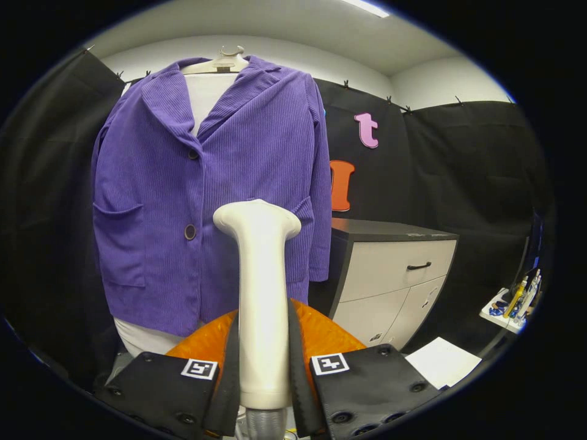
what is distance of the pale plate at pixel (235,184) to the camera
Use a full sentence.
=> I can't tell, because I don't see any pale plate.
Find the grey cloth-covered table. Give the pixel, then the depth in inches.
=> I can't see the grey cloth-covered table here.
Is the spot at (262,263) more remote from the camera than the cabinet?
=> No.
Give the pixel coordinates of a cream-white garment steamer.
=> (261,294)
Depth of the purple corduroy jacket at pixel (212,184) from the viewer? Use a full sentence.
=> The camera is separated from the purple corduroy jacket at pixel (212,184) by 9.3in.
